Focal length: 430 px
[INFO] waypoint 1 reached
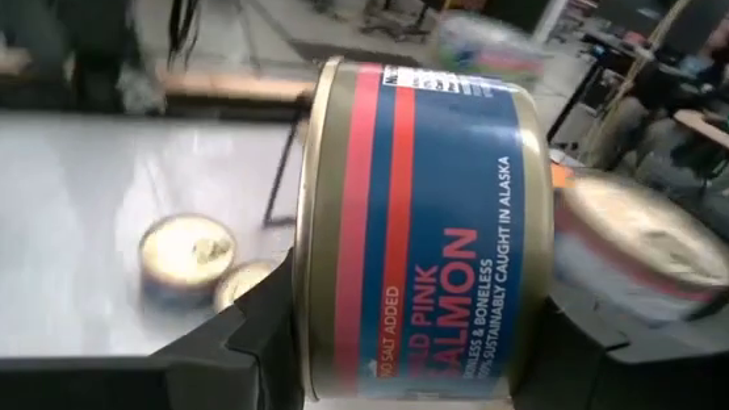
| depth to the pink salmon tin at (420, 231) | 0.076 m |
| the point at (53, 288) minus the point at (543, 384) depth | 0.301 m |
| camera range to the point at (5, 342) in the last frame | 0.332 m |
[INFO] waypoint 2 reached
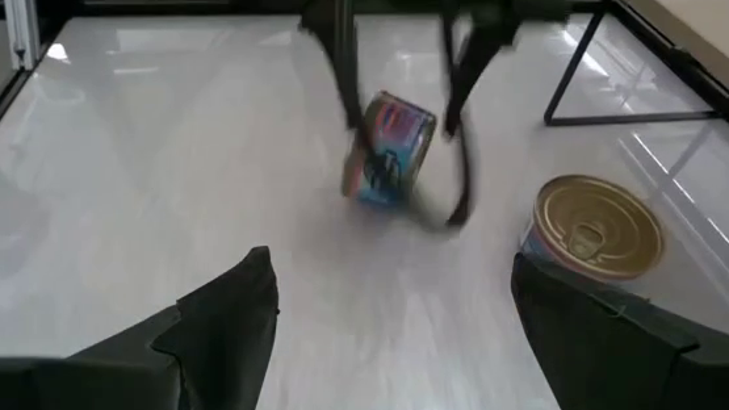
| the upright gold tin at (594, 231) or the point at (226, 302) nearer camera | the point at (226, 302) |
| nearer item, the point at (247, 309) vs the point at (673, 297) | the point at (247, 309) |
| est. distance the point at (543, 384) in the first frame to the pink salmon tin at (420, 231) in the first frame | 0.036 m |
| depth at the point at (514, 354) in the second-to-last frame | 0.084 m |
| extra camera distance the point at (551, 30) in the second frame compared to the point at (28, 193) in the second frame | 0.224 m |
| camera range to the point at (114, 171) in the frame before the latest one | 0.526 m |
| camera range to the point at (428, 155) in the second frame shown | 0.389 m |
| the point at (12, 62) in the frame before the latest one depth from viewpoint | 0.620 m |
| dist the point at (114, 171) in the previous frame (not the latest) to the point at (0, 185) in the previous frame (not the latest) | 0.113 m |
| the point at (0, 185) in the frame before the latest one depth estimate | 0.449 m |
